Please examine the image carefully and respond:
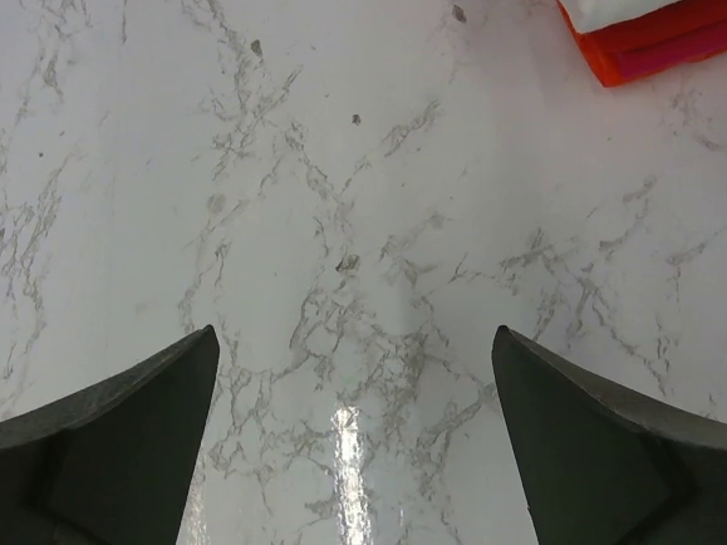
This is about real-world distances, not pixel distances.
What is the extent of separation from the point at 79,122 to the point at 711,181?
1.277 ft

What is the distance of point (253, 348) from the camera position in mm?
261

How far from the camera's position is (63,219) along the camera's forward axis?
0.33 meters

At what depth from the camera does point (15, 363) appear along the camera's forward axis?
31.6 centimetres

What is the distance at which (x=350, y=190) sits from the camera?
264mm

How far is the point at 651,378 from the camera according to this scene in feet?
0.65

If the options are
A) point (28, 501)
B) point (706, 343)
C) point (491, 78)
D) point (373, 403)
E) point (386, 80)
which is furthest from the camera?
point (386, 80)

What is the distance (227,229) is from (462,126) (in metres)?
0.14

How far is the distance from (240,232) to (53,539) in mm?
221

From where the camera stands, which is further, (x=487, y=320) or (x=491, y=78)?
(x=491, y=78)

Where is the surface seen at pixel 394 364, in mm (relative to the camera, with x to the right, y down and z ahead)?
(15, 44, 233)

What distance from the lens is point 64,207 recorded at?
336mm

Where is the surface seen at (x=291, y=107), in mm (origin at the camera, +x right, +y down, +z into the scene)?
(-43, -98, 292)

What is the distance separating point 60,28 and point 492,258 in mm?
392

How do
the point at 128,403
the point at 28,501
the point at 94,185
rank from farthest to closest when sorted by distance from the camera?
the point at 94,185 → the point at 128,403 → the point at 28,501

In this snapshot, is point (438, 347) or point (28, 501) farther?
point (438, 347)

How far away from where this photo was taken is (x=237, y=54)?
317mm

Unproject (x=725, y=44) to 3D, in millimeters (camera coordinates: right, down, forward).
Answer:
(147, -93, 199)

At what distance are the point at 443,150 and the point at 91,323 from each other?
0.24 m

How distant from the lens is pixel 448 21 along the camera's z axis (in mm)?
270

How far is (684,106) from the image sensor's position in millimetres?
219

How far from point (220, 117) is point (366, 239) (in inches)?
5.25

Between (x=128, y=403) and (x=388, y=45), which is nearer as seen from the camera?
(x=128, y=403)
